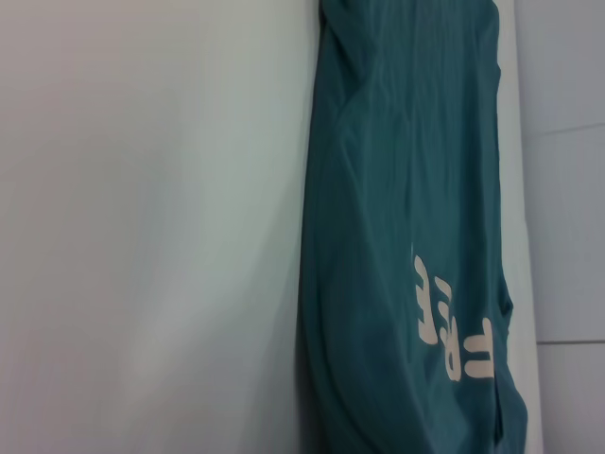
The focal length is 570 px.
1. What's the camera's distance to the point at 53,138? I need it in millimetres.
133 millimetres
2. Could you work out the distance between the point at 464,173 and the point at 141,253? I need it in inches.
16.7 inches
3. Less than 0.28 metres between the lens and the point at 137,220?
Yes
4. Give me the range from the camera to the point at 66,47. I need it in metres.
0.139 metres
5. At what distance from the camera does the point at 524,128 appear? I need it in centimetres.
109.0 centimetres
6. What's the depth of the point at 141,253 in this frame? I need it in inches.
6.1 inches
